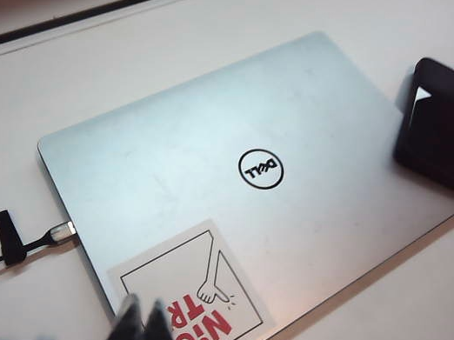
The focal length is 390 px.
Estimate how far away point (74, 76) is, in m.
0.402
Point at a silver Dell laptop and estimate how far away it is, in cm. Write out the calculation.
Location: (269, 147)
Edge pixels: (201, 76), (309, 310)
Size in the image = √((309 - 201)² + (310 - 76)²) = 258 px
Actual size ≈ 22.8 cm
Depth = focal length · actual size / size in the image = 390 · 22.8 / 258 = 34.5 cm
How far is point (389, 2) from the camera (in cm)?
50.2
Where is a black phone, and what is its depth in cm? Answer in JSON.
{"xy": [423, 149], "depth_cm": 35.5}
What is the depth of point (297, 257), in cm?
30.8
